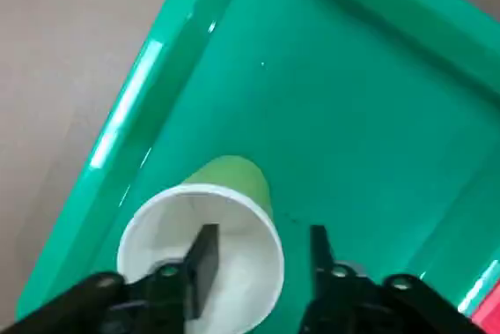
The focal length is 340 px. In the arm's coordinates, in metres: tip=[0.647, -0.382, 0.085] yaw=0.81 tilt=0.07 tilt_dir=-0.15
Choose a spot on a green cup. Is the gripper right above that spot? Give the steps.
Green cup: at (245, 267)
Going straight down, the gripper lands at: (265, 241)
Offset right in the picture ≈ -0.010 m
Offset up in the picture ≈ -0.017 m
Picture right, in the arm's axes = (cos(yaw), sin(yaw)) = (cos(0.81), sin(0.81)) = (0.689, 0.724)
Picture up, in the arm's axes = (-sin(yaw), cos(yaw)) = (-0.724, 0.689)
Move = offset right × picture right + offset up × picture up = -0.010 × (0.689, 0.724) + (-0.017) × (-0.724, 0.689) = (0.005, -0.019) m
Goal = tip + move = (0.647, -0.382) + (0.005, -0.019) = (0.652, -0.401) m
Length of the move = √(0.005² + (-0.019)²) = 0.01965 m
Lined up (within 0.02 m)? 0.01965 < 0.02, so yes
